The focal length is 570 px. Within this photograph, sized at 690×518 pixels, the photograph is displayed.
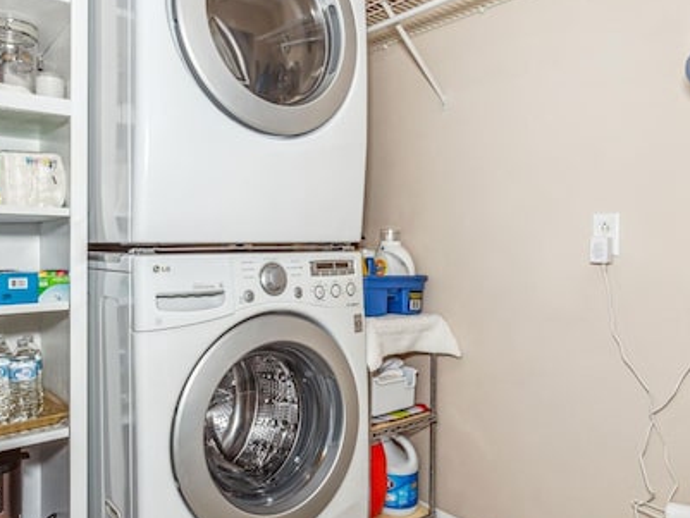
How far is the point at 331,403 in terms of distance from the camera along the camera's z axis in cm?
159

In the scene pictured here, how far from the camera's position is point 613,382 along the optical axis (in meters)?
1.63

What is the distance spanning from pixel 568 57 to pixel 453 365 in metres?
1.07

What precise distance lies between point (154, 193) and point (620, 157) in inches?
48.8

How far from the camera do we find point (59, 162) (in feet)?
4.75

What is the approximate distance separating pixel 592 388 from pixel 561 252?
1.32 feet

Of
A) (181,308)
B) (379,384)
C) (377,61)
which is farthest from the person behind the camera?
(377,61)

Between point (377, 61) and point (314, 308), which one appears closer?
point (314, 308)

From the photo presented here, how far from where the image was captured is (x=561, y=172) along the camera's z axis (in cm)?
173

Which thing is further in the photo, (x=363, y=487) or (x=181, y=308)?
(x=363, y=487)

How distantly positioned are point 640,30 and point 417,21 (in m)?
0.82

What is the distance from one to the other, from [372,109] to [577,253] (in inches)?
42.0

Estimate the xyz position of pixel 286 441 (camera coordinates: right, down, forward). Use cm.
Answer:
(-17, 51, 162)

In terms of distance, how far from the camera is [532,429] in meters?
1.82

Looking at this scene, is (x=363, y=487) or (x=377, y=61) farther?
(x=377, y=61)

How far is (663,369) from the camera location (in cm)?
153

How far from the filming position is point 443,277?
2081 mm

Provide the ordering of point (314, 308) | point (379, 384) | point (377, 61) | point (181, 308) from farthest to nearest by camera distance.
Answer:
point (377, 61) > point (379, 384) > point (314, 308) > point (181, 308)

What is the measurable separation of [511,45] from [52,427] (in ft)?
5.67

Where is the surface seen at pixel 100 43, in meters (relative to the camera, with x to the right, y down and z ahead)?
(-0.61, -0.54, 1.41)

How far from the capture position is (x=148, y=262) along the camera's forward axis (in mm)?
1277

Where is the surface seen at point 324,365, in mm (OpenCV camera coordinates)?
(-57, 286, 1547)

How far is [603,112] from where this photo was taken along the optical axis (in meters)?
1.63
